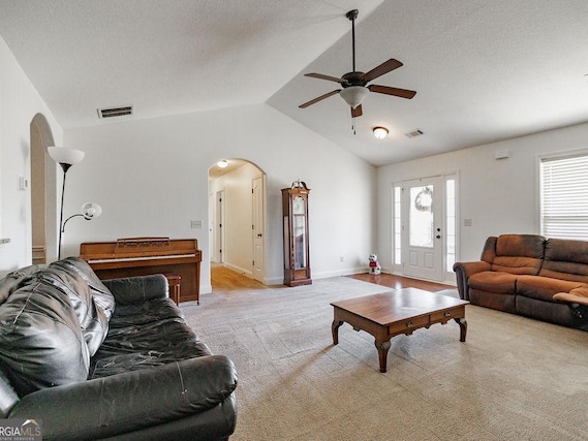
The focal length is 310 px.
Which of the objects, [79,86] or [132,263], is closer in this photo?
[79,86]

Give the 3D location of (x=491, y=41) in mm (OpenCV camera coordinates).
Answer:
(1956, -1769, 2962)

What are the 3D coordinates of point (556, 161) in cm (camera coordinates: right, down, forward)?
(369, -83, 417)

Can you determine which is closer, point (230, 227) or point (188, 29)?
point (188, 29)

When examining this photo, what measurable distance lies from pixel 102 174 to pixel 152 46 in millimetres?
2478

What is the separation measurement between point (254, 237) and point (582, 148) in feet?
17.6

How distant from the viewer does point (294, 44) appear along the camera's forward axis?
3.36 meters

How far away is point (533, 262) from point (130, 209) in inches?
223

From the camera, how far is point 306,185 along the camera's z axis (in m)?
5.99

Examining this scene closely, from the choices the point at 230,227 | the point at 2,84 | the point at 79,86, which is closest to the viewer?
the point at 2,84

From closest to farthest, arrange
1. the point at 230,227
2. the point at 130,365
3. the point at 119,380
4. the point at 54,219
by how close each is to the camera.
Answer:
the point at 119,380 → the point at 130,365 → the point at 54,219 → the point at 230,227

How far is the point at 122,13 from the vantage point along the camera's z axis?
85.8 inches

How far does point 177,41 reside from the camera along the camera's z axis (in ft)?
8.83

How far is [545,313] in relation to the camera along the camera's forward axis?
3295 millimetres

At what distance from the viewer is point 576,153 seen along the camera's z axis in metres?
3.97

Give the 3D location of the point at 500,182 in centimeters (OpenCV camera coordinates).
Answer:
(327, -61, 473)

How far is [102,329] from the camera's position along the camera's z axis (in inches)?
77.8

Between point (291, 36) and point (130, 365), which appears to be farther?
point (291, 36)

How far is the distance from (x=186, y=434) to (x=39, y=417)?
1.54ft

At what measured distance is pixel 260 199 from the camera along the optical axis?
19.5 ft

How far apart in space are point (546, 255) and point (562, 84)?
210 centimetres

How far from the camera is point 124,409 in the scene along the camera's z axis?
1102 millimetres

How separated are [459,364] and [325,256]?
12.9 feet
